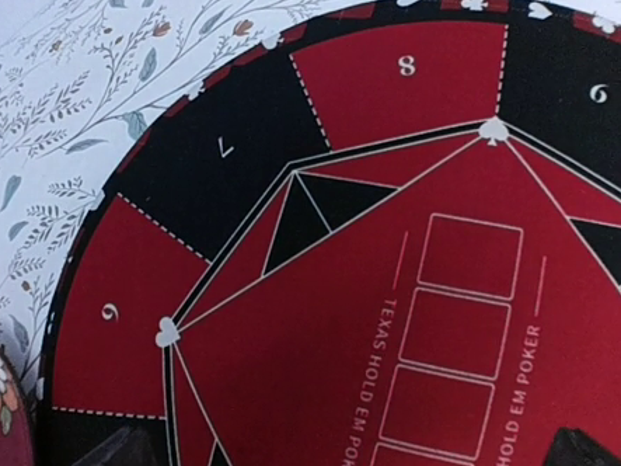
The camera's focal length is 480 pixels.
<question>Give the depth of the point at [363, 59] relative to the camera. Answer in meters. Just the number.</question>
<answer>0.267</answer>
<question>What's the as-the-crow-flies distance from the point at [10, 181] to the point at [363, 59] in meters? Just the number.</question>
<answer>0.286</answer>
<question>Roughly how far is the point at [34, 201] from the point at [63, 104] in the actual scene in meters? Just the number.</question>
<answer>0.082</answer>
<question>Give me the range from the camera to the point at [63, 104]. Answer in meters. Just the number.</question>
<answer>0.339</answer>
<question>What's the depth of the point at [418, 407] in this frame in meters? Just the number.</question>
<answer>0.201</answer>
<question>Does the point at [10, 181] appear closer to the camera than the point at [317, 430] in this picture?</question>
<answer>No.</answer>
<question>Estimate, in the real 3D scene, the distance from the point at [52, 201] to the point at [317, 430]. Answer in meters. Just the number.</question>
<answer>0.239</answer>
